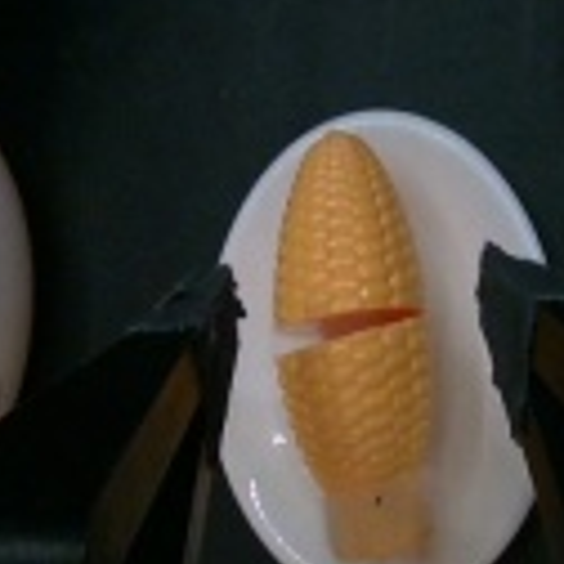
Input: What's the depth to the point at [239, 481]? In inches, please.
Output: That's 8.7 inches.
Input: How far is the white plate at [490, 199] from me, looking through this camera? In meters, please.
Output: Approximately 0.190 meters.
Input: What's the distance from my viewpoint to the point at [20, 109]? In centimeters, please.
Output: Maybe 28.4 centimeters.
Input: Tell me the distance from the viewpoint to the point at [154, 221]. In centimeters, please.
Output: That's 25.2 centimeters.
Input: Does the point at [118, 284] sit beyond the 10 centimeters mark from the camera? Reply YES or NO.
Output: YES.
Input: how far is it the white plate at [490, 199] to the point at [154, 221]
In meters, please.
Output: They're about 0.120 meters apart.
